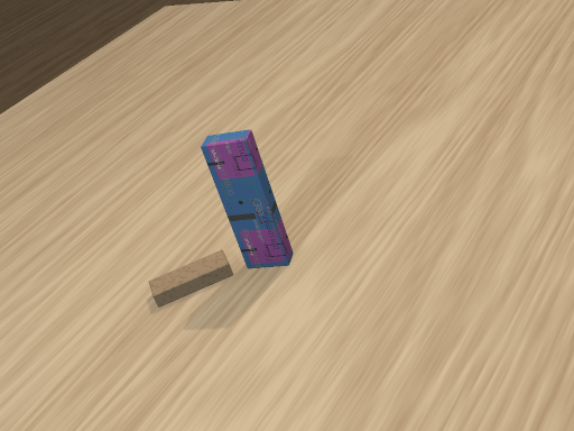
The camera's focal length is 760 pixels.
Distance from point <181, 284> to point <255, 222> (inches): 2.7
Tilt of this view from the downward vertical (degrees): 58
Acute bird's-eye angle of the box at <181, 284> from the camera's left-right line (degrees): 19
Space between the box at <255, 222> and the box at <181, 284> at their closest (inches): 0.4
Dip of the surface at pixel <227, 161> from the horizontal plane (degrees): 90
